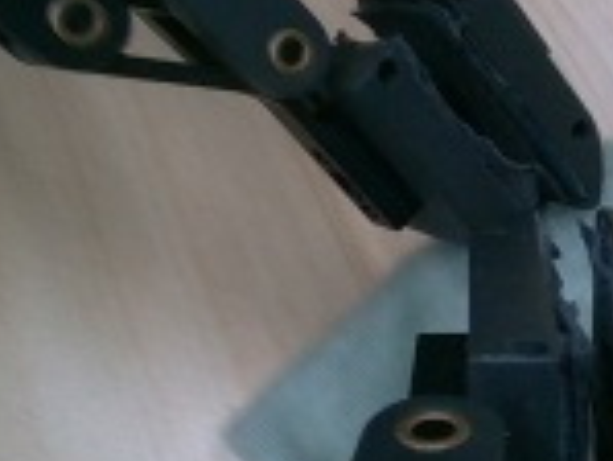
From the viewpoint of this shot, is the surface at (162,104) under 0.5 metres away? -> yes
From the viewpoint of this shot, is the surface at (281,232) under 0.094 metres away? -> no
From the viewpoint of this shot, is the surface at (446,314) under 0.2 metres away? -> yes
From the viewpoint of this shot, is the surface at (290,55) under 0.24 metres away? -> yes
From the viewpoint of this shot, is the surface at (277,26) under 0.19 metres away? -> yes
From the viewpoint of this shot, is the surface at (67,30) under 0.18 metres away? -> yes
